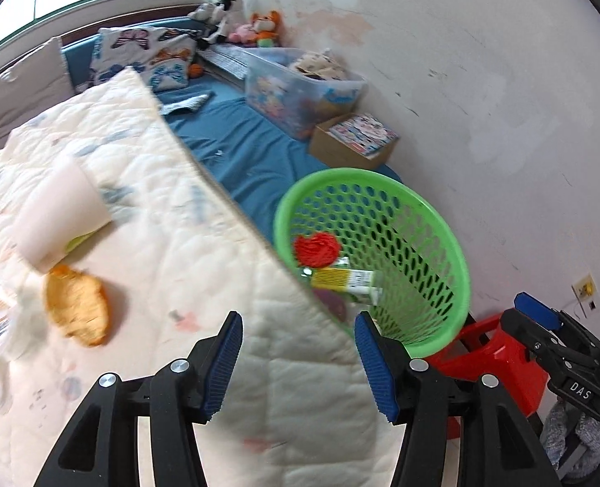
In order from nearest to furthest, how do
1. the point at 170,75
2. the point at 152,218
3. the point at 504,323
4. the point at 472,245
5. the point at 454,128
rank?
the point at 504,323
the point at 152,218
the point at 454,128
the point at 472,245
the point at 170,75

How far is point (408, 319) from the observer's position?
1.217 feet

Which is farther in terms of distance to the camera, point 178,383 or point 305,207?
point 305,207

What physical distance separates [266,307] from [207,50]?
1.524 m

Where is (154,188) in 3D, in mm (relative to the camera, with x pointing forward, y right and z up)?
(215, -140, 54)

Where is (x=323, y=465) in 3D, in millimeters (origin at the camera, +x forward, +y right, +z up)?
(121, 16, -145)

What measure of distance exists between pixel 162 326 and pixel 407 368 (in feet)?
0.501

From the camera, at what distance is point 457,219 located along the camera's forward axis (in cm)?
80.9

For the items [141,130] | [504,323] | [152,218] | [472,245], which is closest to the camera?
[504,323]

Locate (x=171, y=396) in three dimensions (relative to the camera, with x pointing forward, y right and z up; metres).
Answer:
(0.057, -0.036, -0.043)

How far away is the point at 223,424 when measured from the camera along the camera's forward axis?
0.412ft

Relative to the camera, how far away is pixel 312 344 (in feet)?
0.562

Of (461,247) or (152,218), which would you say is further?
(461,247)

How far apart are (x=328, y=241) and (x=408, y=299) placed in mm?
168

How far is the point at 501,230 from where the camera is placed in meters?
0.684

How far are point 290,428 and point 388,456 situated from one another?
79 millimetres

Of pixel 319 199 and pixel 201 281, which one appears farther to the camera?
pixel 319 199

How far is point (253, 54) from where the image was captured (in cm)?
75.1

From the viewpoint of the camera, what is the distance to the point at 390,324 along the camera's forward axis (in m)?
0.425

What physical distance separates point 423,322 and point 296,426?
0.257 m

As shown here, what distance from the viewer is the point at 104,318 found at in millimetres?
125

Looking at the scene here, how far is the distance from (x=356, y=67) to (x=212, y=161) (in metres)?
0.668

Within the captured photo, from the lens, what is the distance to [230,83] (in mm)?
1063
